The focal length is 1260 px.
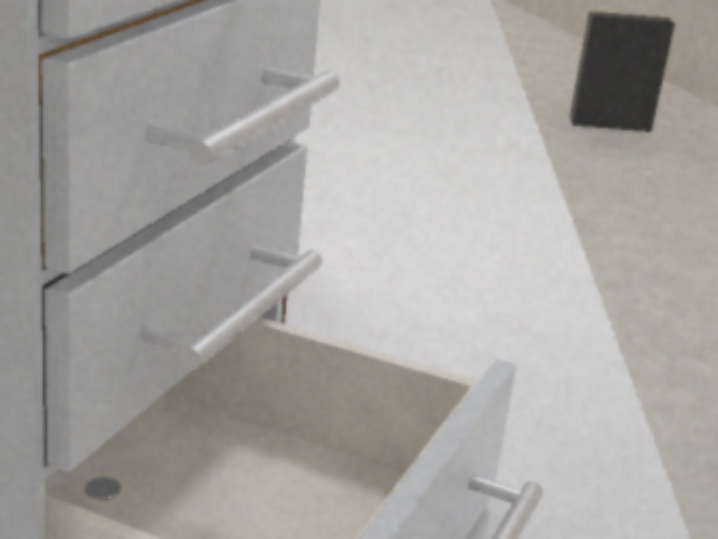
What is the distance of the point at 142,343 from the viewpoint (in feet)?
1.859

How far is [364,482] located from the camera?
0.717m

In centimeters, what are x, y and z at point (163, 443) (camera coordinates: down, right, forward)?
(10.2, -11.5, 73.0)

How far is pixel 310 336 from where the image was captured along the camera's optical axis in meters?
0.726

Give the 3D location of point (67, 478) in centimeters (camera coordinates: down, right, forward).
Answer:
(11.6, -16.3, 68.8)

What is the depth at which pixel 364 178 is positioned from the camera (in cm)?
119.5

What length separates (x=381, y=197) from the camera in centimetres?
115.3

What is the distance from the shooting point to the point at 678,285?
2.554 metres

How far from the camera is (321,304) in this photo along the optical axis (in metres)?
0.941

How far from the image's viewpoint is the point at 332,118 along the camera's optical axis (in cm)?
135.2

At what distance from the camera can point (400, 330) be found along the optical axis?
3.004 ft
